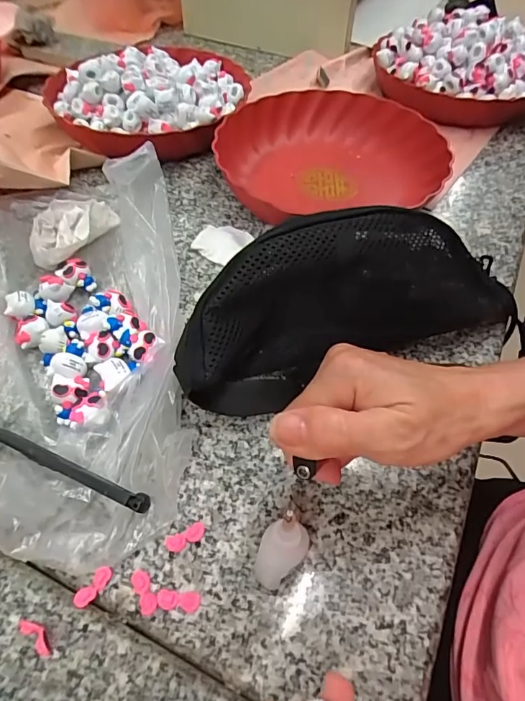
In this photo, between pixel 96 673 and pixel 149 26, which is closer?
pixel 96 673

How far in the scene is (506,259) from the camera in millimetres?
446

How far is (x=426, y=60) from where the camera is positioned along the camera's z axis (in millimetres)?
585

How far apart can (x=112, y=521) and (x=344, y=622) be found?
0.501 ft

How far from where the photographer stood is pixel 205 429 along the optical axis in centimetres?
33.2

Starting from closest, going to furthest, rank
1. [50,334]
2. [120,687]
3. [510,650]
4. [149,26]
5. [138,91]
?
[120,687]
[510,650]
[50,334]
[138,91]
[149,26]

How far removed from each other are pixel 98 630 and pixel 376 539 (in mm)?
171

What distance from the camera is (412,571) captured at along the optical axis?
27.6 centimetres

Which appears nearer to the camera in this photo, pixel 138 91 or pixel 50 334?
pixel 50 334

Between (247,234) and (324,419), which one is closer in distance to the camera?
(324,419)

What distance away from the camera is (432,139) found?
497 mm

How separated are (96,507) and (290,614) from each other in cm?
14.0

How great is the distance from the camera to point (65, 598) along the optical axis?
0.262 m

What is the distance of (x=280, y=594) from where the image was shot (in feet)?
0.876

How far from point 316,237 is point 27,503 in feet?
0.776

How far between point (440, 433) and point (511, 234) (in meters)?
0.356

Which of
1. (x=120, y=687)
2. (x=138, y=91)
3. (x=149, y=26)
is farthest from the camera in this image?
(x=149, y=26)

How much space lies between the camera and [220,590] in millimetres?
268

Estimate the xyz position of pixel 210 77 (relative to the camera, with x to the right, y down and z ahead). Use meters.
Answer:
(-0.070, -0.369, 0.612)

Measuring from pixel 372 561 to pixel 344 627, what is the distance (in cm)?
4.1

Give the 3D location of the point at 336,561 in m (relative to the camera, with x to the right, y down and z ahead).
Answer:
(0.046, 0.129, 0.279)

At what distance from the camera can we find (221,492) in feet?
0.996

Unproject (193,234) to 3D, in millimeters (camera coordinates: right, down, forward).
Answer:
(-71, -119, 466)
